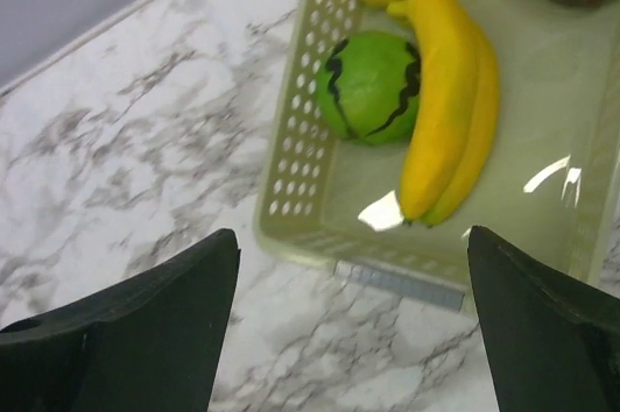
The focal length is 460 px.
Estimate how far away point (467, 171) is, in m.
0.310
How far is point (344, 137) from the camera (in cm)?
31.5
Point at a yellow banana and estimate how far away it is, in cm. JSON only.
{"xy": [485, 115], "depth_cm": 30.2}
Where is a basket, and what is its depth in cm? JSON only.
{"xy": [544, 193], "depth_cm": 32.3}
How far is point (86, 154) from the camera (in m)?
0.476
